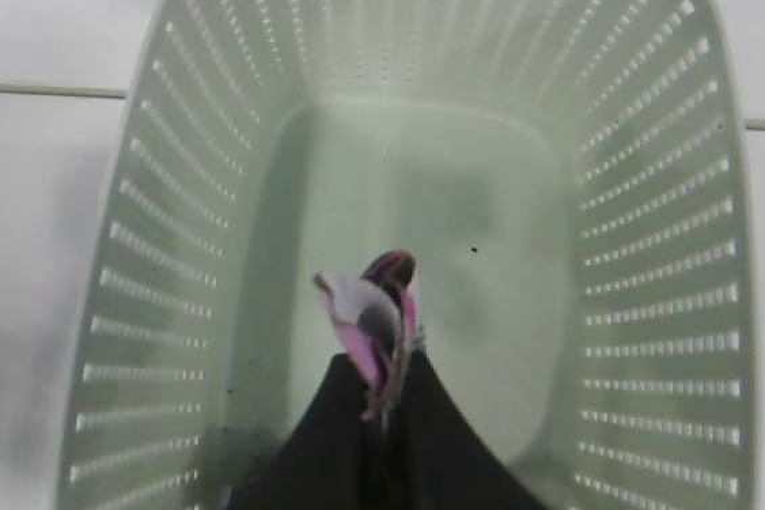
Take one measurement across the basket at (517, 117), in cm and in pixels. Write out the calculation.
Actual span ≈ 15.8 cm
Edge pixels: (97, 259), (748, 259)
Apparent span = 748 - 97 = 651 px
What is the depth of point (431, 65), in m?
0.25
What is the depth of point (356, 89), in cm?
26.3
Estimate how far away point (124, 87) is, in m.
0.27
